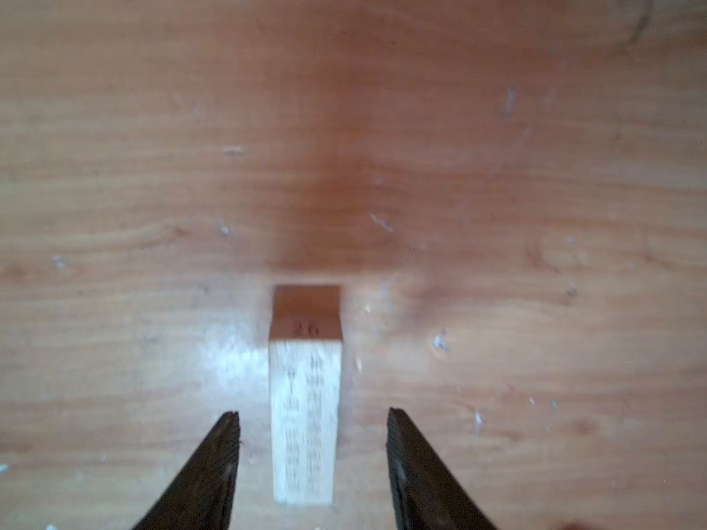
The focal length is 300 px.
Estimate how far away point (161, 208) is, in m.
0.095
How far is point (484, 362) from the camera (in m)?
0.115
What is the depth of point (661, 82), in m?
0.083
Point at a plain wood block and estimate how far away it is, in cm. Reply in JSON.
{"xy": [303, 413], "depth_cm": 10.4}
